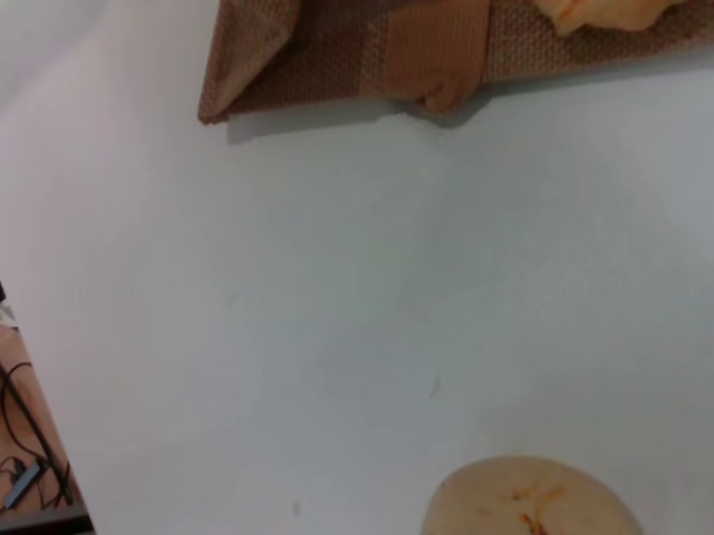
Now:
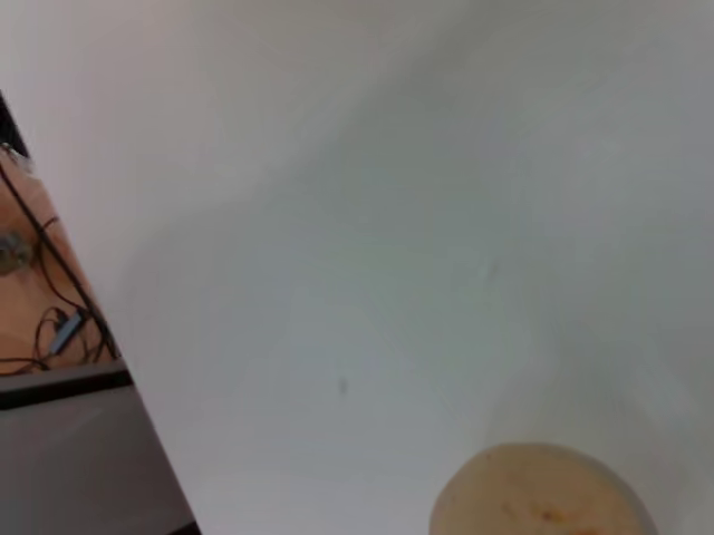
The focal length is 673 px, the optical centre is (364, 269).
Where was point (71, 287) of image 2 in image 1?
[32, 433]
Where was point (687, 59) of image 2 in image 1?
[591, 196]
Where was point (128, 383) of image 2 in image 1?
[89, 530]
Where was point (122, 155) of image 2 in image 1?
[95, 288]
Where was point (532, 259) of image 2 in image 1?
[472, 371]
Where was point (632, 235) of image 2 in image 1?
[557, 347]
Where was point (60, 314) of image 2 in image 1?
[18, 465]
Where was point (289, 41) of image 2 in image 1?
[253, 185]
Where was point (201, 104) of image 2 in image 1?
[172, 240]
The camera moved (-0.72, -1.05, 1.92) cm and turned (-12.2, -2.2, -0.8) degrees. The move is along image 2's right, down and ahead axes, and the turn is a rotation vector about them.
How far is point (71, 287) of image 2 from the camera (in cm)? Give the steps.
In image 1: (32, 433)
Lens distortion: small
Without the rotation = (32, 433) rotated by (12.2, 2.2, 0.8) degrees = (71, 281)
Parallax in y = 281 - 287 = -6 px, too small to triangulate
Depth ~ 126.6 cm
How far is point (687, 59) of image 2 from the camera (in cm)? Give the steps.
In image 1: (591, 196)
Lens distortion: small
Without the rotation = (591, 196) rotated by (12.2, 2.2, 0.8) degrees = (634, 47)
Parallax in x = 634 - 687 = -53 px
Pixels from centre = 634 - 364 = 270 px
Depth = (focal length * move right - pixels from centre * move ahead) / parallax = (673 * (-0.72) - 270 * 1.92) / (-53) = (-484.56 - 518.4) / (-53) = -1002.96 / (-53) = 18.9 cm
